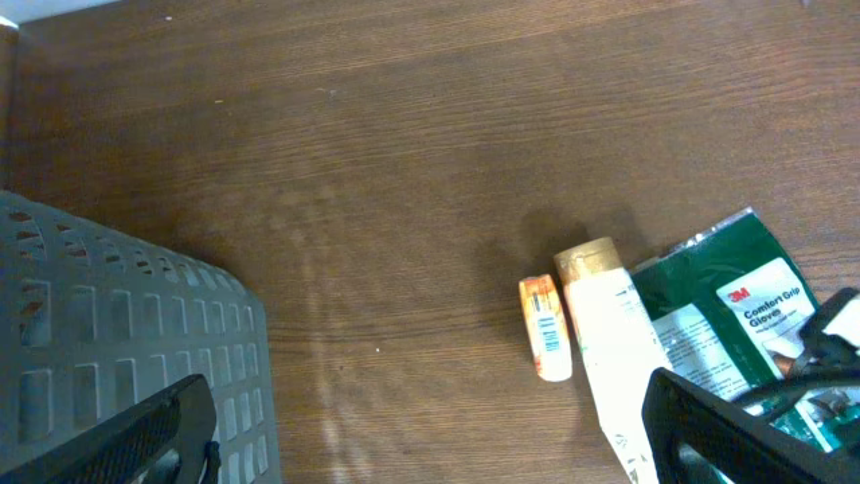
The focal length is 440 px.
Q: For alignment with the grey slotted basket at (126, 316), would you move the gripper left or right?
A. right
B. left
A: B. left
Q: Still short of the grey slotted basket at (126, 316) after the jaws advance 6.2 centimetres straight ahead?
A. No
B. Yes
A: B. Yes
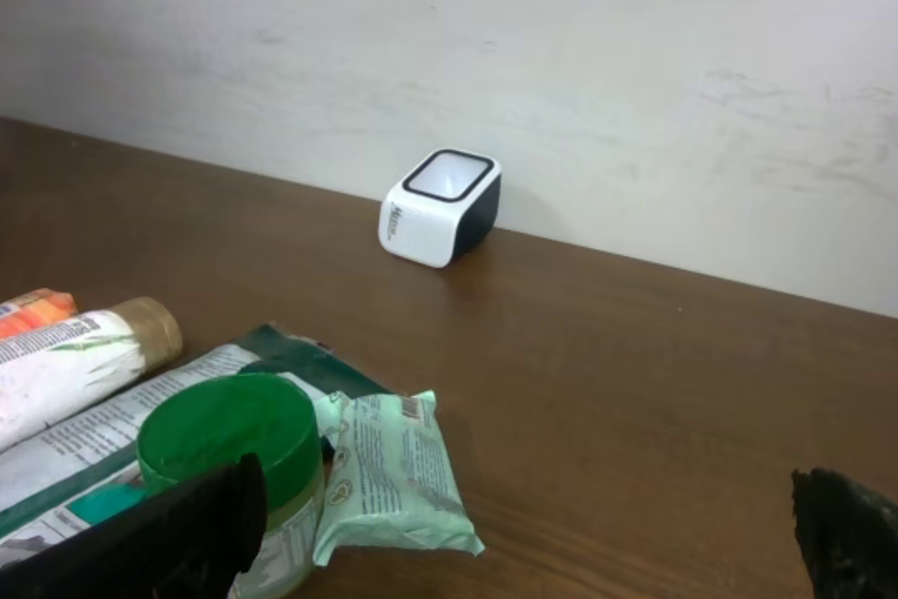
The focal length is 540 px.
Q: For alignment with the green lid at (241, 415), would you move the gripper left or right?
A. right
B. left
A: B. left
Q: Still short of the pale green wipes packet at (393, 498) after the jaws advance 5 centimetres straight ahead?
A. Yes
B. No
A: A. Yes
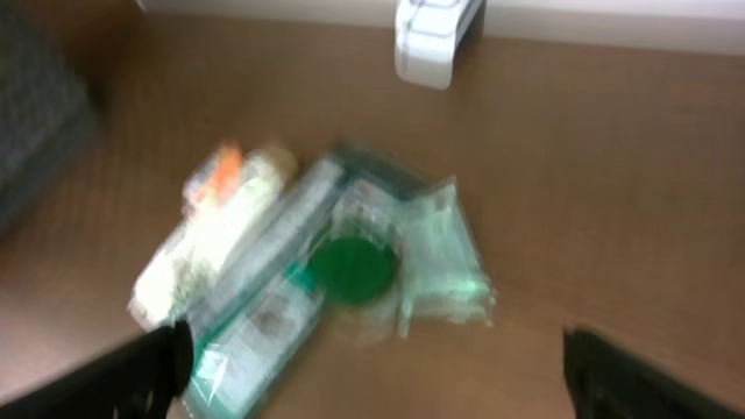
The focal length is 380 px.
Q: For alignment with the pale green wipes packet at (446, 284), would you move the gripper left or right?
A. left
B. right
A: B. right
Q: Still short of the pale green wipes packet at (446, 284) after the jaws advance 8.6 centimetres straight ahead?
A. Yes
B. No
A: A. Yes
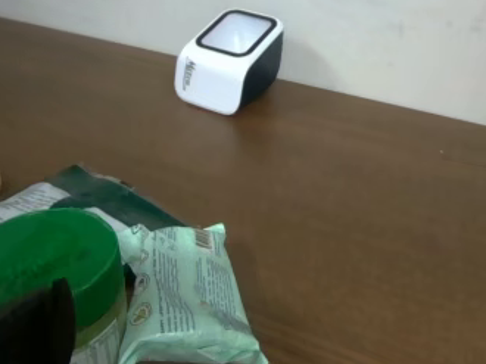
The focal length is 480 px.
Q: For alignment with the pale green wipes packet at (187, 319), would you move the gripper left or right?
A. right
B. left
A: B. left
Q: Still short of the green lid at (53, 245) after the jaws advance 30 centimetres straight ahead?
A. Yes
B. No
A: B. No
